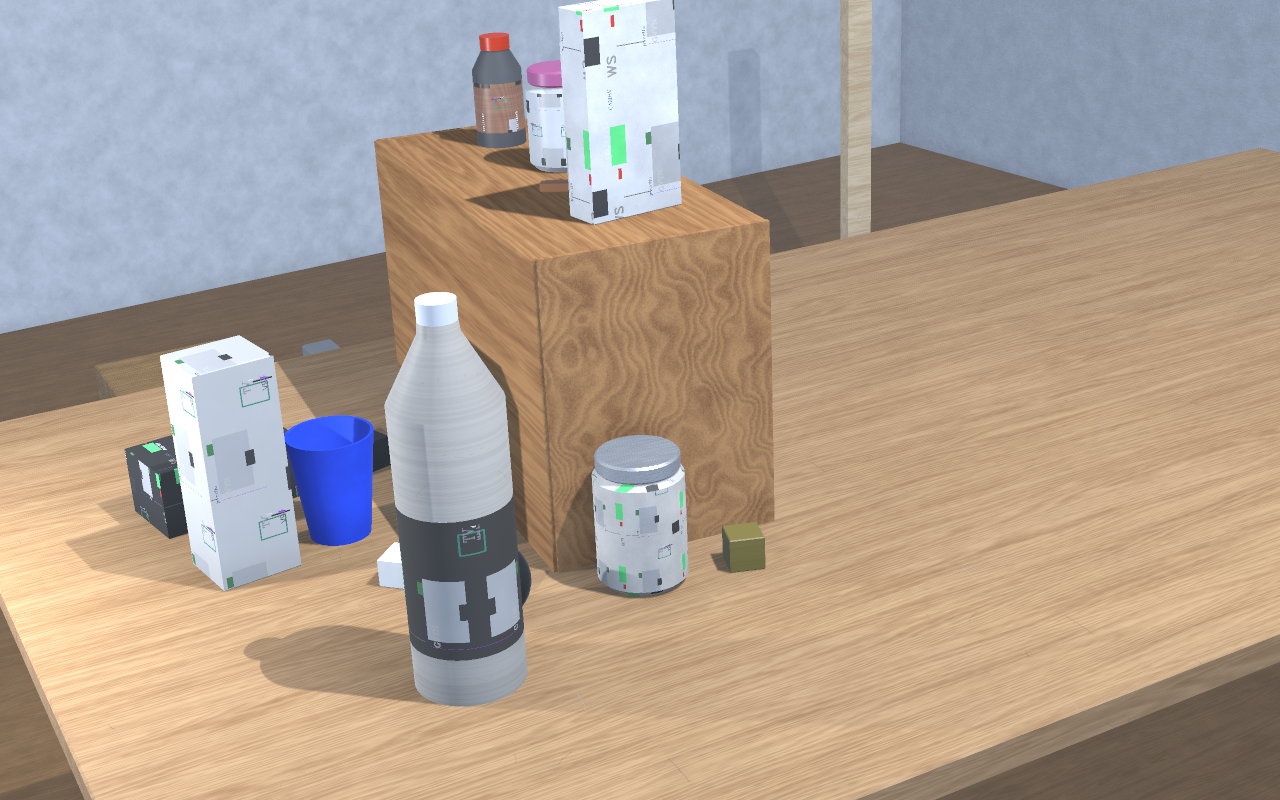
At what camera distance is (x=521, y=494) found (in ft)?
5.061

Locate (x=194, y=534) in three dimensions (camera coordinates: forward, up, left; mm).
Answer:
(1517, -119, 393)

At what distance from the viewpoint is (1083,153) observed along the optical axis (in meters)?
5.500

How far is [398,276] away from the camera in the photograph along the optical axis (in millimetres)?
1813

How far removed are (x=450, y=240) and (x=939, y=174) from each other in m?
4.440

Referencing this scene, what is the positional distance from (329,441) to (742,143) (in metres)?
4.442

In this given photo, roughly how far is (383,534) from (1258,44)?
156.00 inches

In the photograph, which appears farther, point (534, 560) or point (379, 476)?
point (379, 476)

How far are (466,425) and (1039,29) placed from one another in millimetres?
4698

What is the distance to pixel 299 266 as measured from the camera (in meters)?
5.156

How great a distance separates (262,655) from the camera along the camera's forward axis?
1387mm

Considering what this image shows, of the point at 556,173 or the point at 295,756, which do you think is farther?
the point at 556,173

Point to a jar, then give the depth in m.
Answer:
(640,515), 1.415 m

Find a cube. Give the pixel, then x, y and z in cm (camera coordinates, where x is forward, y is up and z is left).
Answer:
(743, 547), at (147.3, -12.6, -8.9)

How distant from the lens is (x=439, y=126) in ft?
17.266

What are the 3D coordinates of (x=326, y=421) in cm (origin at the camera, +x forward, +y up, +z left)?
(158.5, -2.0, 28.9)

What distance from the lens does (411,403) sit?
122.1 centimetres

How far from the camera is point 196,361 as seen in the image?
1448 millimetres
